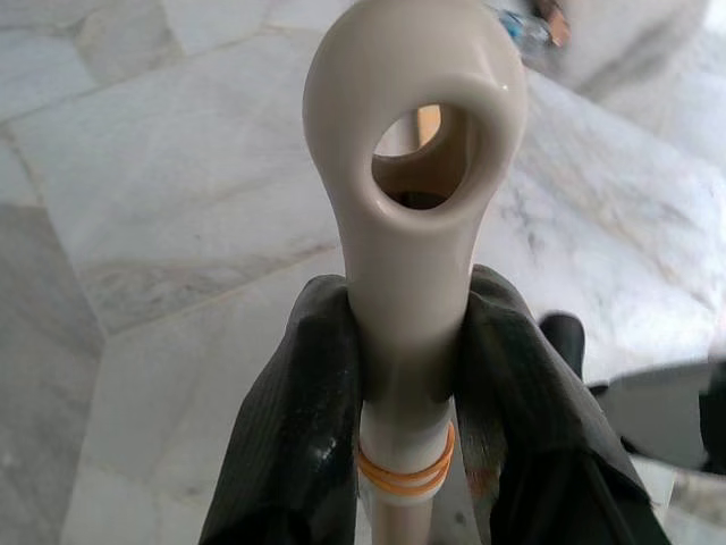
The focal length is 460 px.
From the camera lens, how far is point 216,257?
643 mm

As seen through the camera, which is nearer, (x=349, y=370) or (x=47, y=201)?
(x=349, y=370)

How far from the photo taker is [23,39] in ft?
2.400

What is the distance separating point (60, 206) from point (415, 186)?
28.00 inches

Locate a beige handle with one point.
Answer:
(413, 136)

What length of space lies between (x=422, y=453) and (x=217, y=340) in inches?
22.82

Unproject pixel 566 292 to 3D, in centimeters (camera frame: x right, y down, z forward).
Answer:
(29.0, 3.1, 66.7)

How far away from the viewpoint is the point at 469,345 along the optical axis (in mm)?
76

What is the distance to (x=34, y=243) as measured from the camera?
2.054 ft

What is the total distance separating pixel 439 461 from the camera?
105 mm

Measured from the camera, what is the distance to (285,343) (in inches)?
2.75

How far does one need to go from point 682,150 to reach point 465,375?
80.7 cm

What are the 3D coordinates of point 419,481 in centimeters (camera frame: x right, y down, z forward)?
(1.2, 4.8, 10.5)

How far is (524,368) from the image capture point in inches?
2.49

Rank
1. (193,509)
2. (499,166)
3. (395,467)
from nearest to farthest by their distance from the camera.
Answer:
(499,166), (395,467), (193,509)

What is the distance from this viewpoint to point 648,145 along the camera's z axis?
70.0 centimetres

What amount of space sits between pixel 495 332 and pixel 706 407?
38.6cm

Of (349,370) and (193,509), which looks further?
(193,509)
